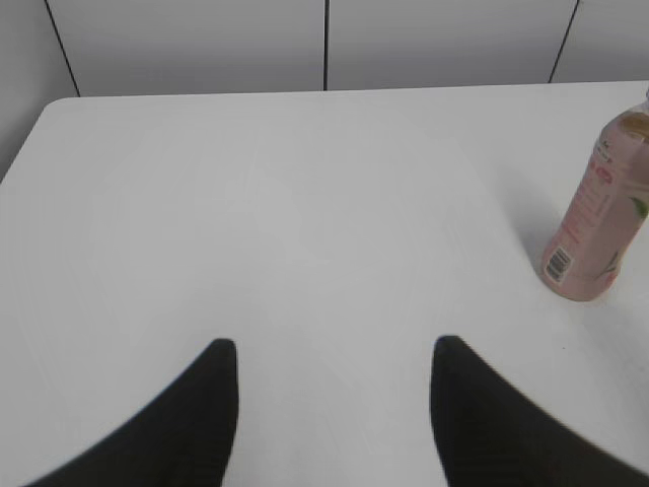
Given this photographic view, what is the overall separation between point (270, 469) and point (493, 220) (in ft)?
1.046

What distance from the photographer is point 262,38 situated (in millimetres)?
689

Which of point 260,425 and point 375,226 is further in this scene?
point 375,226

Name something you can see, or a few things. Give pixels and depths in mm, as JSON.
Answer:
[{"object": "bottle", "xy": [597, 219], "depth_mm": 379}]

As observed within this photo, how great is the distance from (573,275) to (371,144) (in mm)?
273

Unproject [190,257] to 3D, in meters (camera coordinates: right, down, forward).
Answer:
(-0.125, 0.025, 0.452)

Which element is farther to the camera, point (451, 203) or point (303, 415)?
point (451, 203)

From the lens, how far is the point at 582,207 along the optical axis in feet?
1.272

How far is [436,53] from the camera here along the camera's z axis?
0.720 meters

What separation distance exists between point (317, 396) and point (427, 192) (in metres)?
0.264

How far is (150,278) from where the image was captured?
43.2 centimetres

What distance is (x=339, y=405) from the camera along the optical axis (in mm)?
353

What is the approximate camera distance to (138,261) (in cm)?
44.6

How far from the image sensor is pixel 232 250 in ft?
1.511

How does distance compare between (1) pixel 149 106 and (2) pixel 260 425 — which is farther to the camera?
(1) pixel 149 106

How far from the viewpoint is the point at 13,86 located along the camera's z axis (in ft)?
1.945

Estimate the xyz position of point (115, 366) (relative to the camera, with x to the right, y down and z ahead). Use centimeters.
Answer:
(-15.6, 10.1, 36.9)

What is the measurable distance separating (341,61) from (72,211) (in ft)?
1.372
